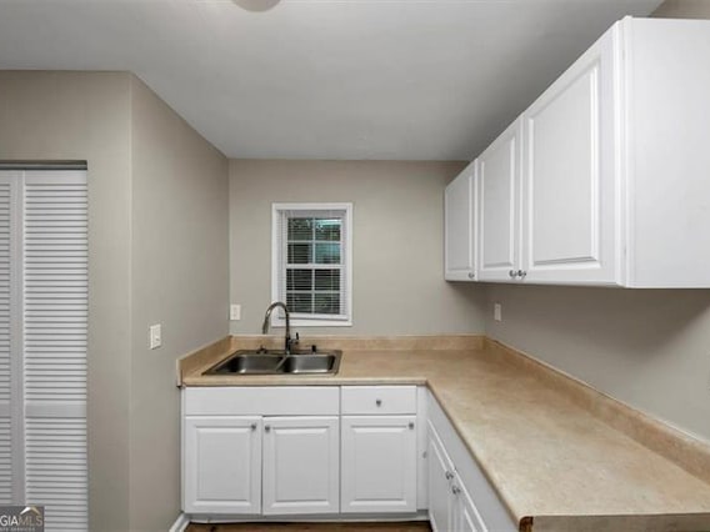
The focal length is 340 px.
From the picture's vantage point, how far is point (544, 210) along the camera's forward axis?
1200 mm

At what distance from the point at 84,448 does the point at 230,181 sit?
1.87 metres

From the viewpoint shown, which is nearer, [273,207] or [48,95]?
[48,95]

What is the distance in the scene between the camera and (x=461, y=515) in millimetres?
1274

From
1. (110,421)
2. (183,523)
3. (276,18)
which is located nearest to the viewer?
(276,18)

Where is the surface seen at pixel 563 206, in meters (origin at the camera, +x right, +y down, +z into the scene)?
(0.68, -0.19, 1.09)

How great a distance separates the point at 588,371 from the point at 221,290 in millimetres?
2281

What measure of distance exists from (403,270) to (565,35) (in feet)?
5.67

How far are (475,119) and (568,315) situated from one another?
117 centimetres

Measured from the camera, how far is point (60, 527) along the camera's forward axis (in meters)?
1.58

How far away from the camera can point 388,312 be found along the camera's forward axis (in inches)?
104

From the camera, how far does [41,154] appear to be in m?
1.53

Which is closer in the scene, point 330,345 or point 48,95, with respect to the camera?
point 48,95

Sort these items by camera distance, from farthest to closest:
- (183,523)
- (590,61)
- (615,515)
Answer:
(183,523) > (590,61) > (615,515)

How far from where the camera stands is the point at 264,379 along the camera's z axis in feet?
6.47

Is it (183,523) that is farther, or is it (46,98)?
(183,523)

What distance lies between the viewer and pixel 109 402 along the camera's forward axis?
1523 mm

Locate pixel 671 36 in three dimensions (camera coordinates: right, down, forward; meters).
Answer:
(0.84, -0.60, 0.86)

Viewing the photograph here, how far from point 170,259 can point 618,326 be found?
6.84ft

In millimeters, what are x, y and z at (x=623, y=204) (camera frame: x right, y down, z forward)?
(699, -161, 859)

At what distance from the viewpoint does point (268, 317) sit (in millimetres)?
2648

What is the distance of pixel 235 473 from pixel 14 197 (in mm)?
1768

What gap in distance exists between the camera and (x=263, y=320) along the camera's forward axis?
2665 millimetres
